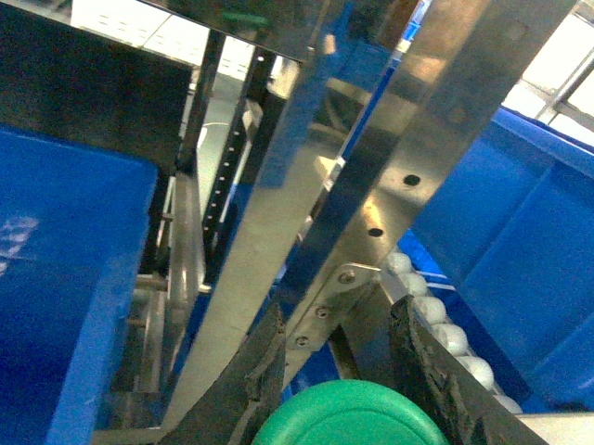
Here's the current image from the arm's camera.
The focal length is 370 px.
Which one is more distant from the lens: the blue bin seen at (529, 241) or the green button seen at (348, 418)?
blue bin
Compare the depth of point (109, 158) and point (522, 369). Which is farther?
point (109, 158)
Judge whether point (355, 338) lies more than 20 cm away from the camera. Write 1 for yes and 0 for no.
1
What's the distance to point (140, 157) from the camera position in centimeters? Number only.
42.9
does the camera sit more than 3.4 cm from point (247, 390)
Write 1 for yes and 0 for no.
1
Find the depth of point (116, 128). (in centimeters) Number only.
40.5
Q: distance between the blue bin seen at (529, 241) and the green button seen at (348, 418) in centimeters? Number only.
31.7
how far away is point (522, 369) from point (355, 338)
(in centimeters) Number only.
14.1
